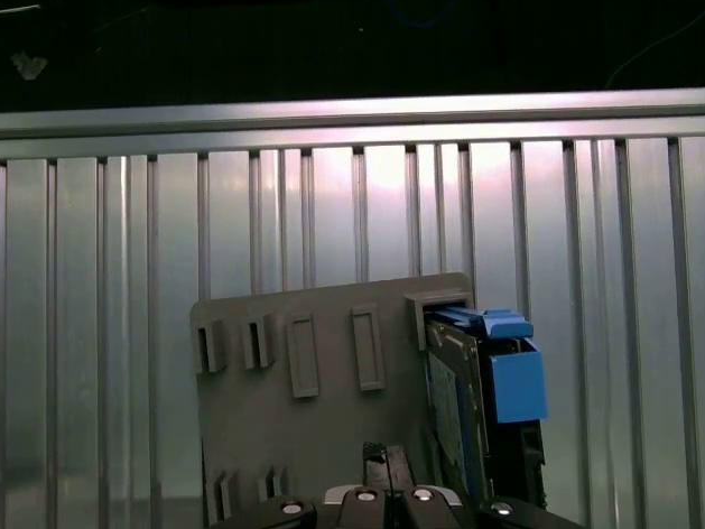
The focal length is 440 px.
[request] Between the holder at pixel (286, 424) and the disk at pixel (457, 410), which is further from where the shot was taken?
A. the holder
B. the disk
[reply] A
[request] Estimate depth: the surface at (540, 302).
A. 12.9 in
B. 19.3 in
[reply] A
[request] Report the depth value at the surface at (151, 488).
A. 12.9 in
B. 1.7 in
C. 3.4 in
D. 6.6 in
[reply] A
[request] Camera distance of the surface at (670, 207)?
A. 12.9 in
B. 25.5 in
[reply] A
[request] Report the depth value at the surface at (346, 352).
A. 12.6 in
B. 20.0 in
[reply] A
[request] Does the surface at (617, 99) sit beyond the 30 in mark from the camera?
A. No
B. Yes
[reply] A
[request] Which would the camera see as farther away: the surface at (385, 42) or the surface at (159, 149)?
A. the surface at (159, 149)
B. the surface at (385, 42)
[reply] B
